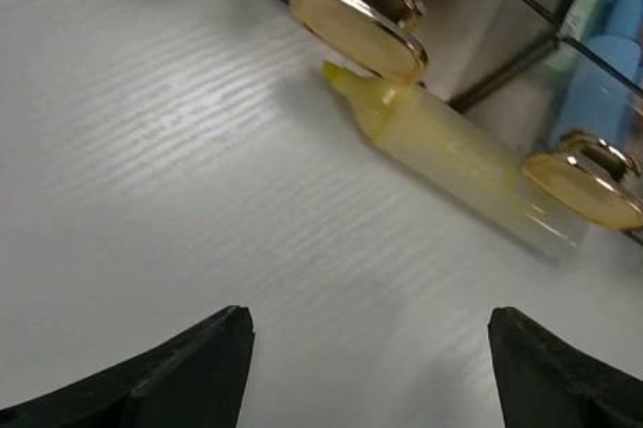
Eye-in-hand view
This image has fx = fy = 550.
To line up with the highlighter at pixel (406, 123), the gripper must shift right.
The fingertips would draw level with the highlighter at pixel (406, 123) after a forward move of 0.051 m.
